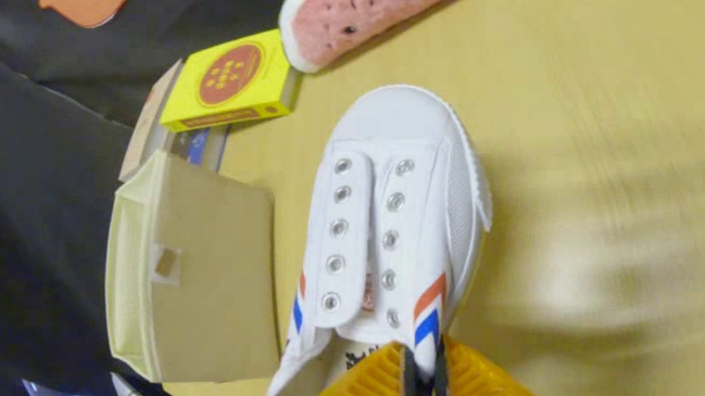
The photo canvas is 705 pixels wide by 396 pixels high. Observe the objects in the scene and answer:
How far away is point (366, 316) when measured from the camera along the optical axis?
0.14 metres

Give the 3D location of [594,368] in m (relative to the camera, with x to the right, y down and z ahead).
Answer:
(0.146, 0.132, 0.159)

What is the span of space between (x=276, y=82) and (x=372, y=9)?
184 millimetres

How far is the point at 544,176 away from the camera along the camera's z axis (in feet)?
0.77

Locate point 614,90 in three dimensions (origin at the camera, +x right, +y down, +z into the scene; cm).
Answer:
(20.7, -10.2, 21.3)

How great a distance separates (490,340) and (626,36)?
33.1cm

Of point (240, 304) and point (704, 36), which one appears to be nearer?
point (704, 36)

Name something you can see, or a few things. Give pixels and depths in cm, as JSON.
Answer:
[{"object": "beige storage box", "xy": [197, 277], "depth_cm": 32.0}, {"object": "white canvas shoe", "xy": [387, 222], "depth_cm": 15.2}, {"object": "wooden table", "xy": [653, 147], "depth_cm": 18.0}, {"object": "yellow carton", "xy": [231, 79], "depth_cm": 51.1}]

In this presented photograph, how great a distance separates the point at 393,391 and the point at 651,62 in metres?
0.33

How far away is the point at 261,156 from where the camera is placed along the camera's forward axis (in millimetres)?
504

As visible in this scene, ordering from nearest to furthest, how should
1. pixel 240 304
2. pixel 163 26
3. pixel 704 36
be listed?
pixel 704 36
pixel 240 304
pixel 163 26

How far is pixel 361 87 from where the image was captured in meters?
0.42

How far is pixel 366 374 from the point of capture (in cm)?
11.0

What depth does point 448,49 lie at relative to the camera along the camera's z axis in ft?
1.16

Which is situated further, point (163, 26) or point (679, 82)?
point (163, 26)

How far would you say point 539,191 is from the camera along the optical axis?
23.3cm

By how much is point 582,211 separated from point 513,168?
0.07m

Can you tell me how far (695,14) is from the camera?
0.16 metres
